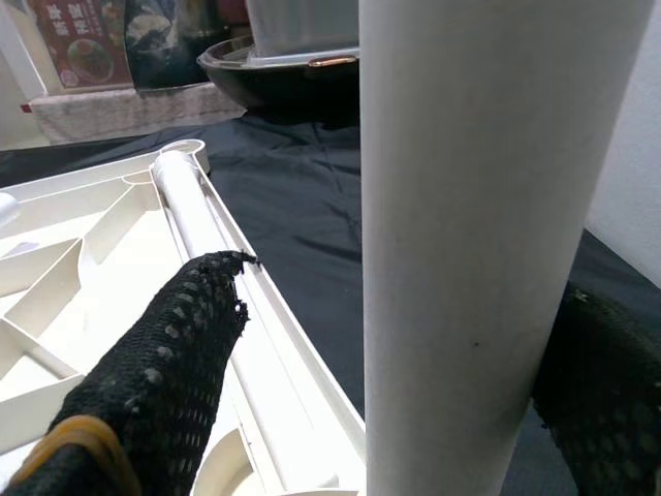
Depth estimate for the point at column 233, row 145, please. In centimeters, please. 58.1 centimeters
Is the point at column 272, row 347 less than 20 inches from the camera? yes
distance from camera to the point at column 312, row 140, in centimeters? 56.9 centimeters
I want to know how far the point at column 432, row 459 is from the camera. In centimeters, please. 8.2 centimeters
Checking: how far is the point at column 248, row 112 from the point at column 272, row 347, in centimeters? 55.0 centimeters
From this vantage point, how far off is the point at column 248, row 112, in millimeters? 705 millimeters
